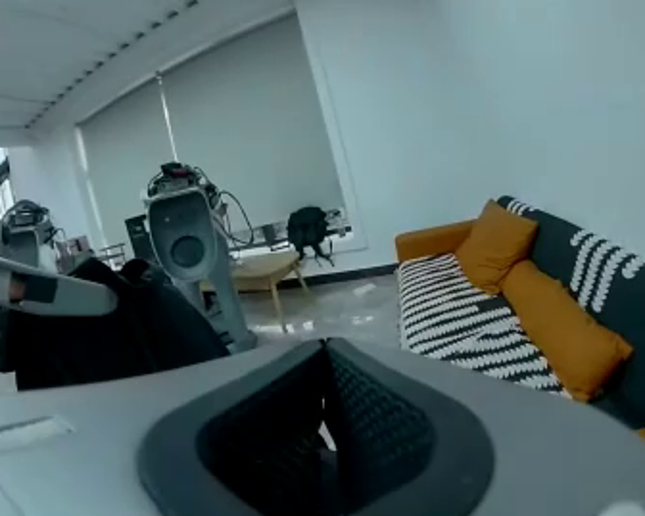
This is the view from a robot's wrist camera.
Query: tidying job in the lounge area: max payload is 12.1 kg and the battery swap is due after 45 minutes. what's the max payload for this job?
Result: the max payload is 12.1 kg.
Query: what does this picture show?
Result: a wrist camera view of a room with pale robotic-looking equipment on the left and a sofa with orange-brown cushions on the right.
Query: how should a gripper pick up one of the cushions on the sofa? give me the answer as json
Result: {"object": "orange-brown cushion", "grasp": "pinch a corner or edge", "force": "gentle but firm", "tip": "lift slowly and avoid catching the patterned cover underneath"}
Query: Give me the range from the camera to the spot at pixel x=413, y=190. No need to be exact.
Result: Its depth is about 2.2 metres.
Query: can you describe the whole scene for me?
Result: it's a bright room with pale walls and big windows covered by blinds, seen over a dark gripper on a grey surface. on the left there's some pale robotic-looking equipment with cables, and a wooden piece of furniture and a black bag sit near the window. on the right is a sofa with orange-brown cushions and a black and white patterned cover.
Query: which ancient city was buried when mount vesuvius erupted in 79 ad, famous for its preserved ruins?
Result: pompeii
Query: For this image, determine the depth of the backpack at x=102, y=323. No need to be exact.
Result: Looks like 0.2 metres.
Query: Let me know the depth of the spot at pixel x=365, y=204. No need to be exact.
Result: Its depth is about 2.3 metres.
